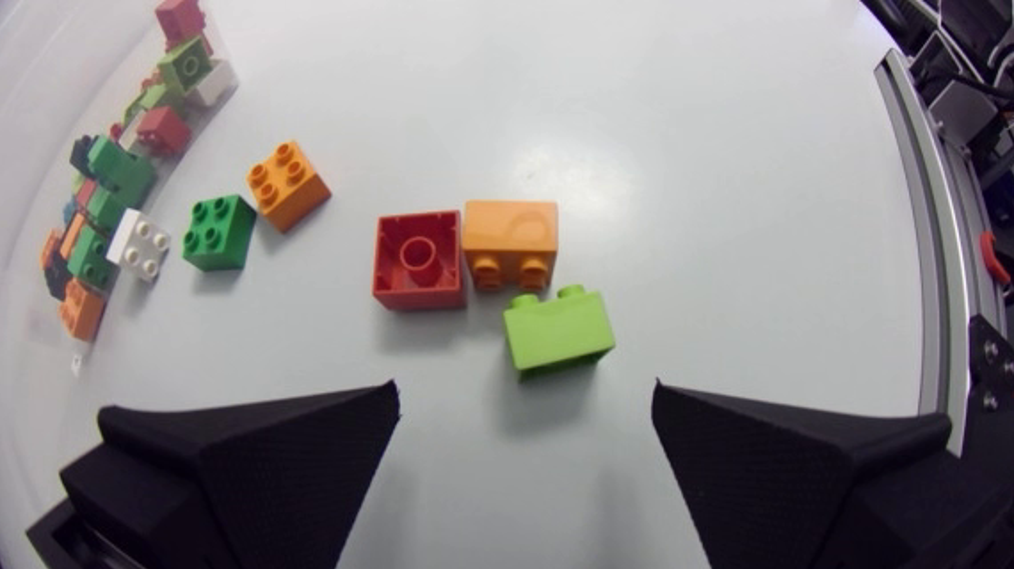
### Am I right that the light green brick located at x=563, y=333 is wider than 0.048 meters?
nope

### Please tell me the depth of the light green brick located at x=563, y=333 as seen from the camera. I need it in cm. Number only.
12.2

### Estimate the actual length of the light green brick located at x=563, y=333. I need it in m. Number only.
0.033

